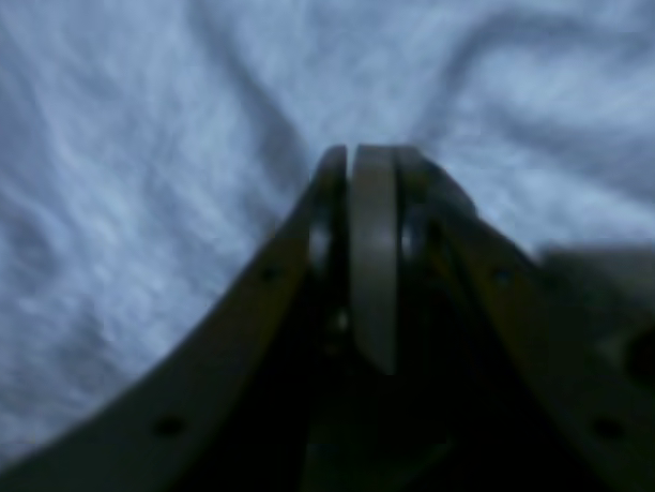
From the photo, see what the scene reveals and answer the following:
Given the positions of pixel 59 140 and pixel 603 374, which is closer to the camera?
pixel 603 374

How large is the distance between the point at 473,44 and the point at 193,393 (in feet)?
0.324

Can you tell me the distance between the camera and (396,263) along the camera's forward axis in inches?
3.76

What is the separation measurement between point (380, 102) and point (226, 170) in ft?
0.139

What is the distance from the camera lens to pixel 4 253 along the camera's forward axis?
16.0cm

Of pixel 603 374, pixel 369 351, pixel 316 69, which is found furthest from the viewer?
pixel 316 69

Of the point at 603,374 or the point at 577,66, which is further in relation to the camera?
the point at 577,66

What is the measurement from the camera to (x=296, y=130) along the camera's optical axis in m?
0.144

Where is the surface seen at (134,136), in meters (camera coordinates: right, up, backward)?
(-0.050, 0.029, -0.158)

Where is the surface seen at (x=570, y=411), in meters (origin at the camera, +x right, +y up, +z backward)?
(0.025, -0.017, -0.060)

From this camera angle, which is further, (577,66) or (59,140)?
(59,140)

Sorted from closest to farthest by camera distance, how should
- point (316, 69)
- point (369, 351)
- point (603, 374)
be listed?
point (603, 374) < point (369, 351) < point (316, 69)

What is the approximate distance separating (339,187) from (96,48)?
0.309ft

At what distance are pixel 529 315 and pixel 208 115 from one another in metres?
0.102

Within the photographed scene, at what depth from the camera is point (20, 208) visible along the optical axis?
0.518 feet

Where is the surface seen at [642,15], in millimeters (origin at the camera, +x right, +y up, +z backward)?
(67, 49, -116)

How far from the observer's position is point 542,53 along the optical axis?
4.76 inches

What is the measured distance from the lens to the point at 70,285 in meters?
0.155

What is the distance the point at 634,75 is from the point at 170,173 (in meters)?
0.112

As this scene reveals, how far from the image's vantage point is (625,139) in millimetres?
110

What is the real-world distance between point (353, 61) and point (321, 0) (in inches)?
0.66

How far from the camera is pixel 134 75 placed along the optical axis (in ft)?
0.512

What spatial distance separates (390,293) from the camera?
9.5 cm
